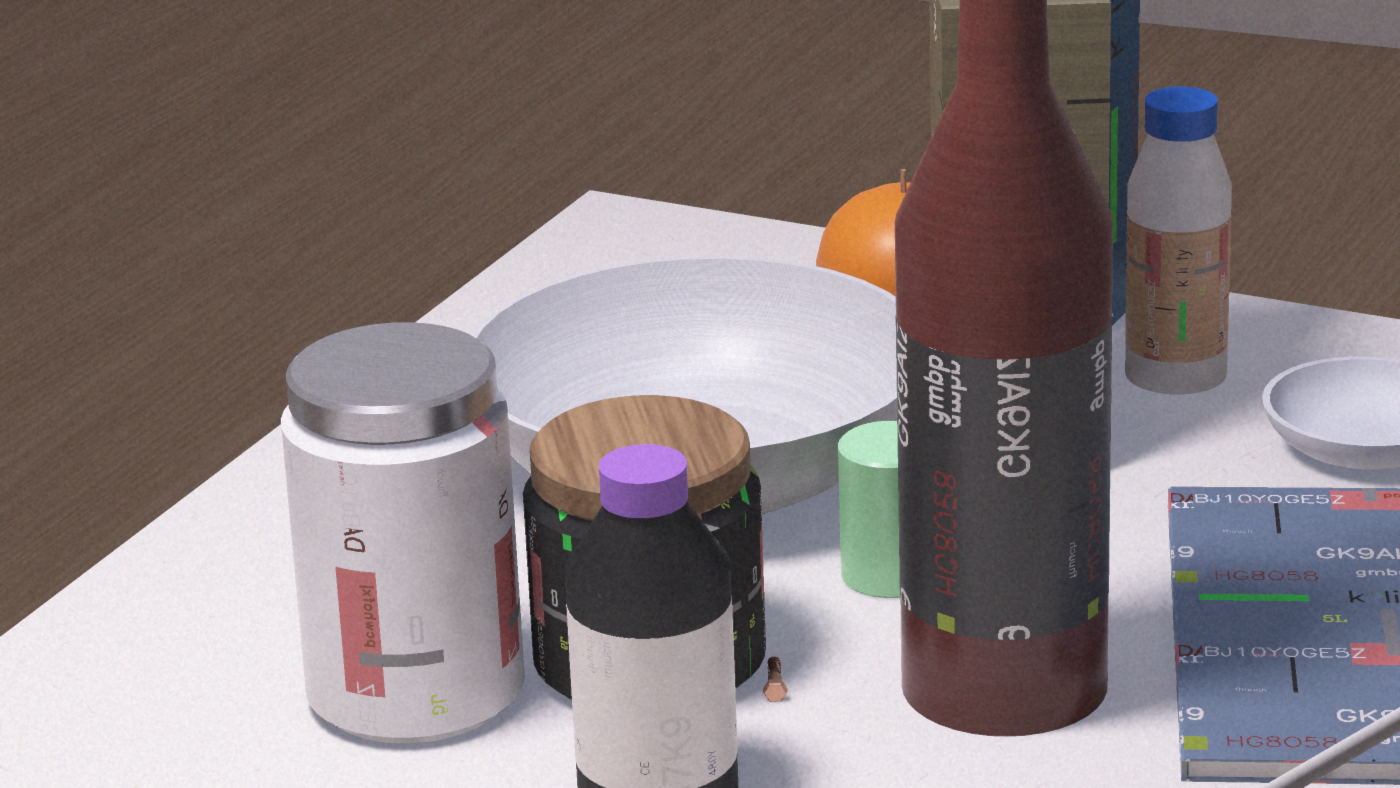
In camera coordinates, the bolt at (x=774, y=681) has a depth of 140 cm.
Along the camera's viewing axis, the bottle at (x=1178, y=248) is 160 cm out.
The camera is separated from the bowl at (x=711, y=351) by 163 cm.
The point at (x=1032, y=481) appears at a camera distance of 133 cm.
